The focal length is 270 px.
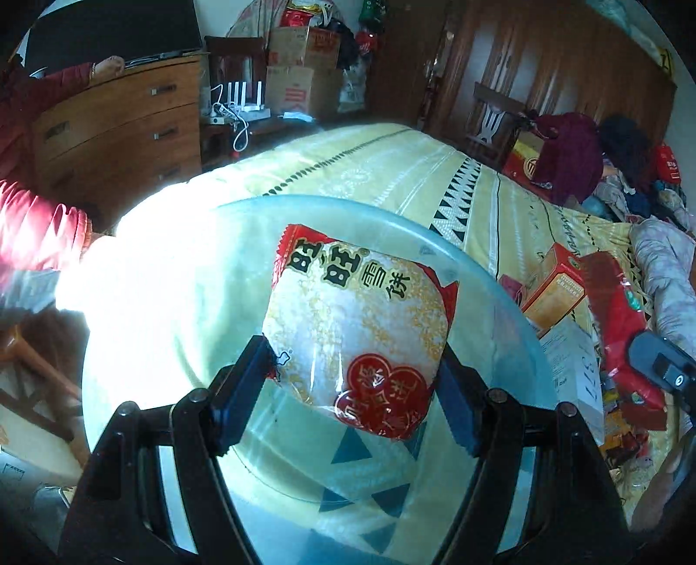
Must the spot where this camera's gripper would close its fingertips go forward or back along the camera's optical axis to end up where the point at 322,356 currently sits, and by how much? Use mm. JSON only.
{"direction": "back", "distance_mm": 33}

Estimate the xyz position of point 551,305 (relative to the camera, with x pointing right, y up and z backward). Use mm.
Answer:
(324, -46, -321)

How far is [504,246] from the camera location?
0.569 metres

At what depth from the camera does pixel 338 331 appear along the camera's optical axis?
9.8 centimetres

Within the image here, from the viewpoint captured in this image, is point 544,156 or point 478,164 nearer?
point 478,164

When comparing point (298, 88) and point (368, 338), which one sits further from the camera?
point (298, 88)

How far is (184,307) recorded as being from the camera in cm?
26.6

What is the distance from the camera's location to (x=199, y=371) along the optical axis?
0.220 meters

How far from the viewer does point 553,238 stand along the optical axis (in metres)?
0.711

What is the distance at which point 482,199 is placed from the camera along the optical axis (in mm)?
733

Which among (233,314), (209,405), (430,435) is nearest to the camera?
(209,405)

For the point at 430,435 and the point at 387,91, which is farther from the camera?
the point at 387,91

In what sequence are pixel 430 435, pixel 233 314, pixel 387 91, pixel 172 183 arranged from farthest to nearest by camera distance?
pixel 387 91 → pixel 172 183 → pixel 233 314 → pixel 430 435

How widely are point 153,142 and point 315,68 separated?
38.32 inches

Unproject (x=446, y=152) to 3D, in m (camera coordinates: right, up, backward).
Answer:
(0.450, 0.543, -1.020)

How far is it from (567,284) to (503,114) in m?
1.822

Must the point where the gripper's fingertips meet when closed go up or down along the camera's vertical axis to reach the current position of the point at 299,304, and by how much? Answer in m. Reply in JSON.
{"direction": "up", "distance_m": 0.023}

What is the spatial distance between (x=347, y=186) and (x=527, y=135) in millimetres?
1480

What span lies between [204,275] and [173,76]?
36.14 inches

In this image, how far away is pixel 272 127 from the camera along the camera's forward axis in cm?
118.7

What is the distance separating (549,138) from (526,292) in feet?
4.787

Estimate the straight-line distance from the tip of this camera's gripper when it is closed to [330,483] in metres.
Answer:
0.156

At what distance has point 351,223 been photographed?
0.273 m

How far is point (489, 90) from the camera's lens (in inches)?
54.19

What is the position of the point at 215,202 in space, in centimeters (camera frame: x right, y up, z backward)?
(-23.3, 13.3, -43.3)

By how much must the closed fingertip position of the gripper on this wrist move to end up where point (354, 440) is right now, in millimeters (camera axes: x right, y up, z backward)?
(10, -120, -85)

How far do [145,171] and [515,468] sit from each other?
116.5 cm
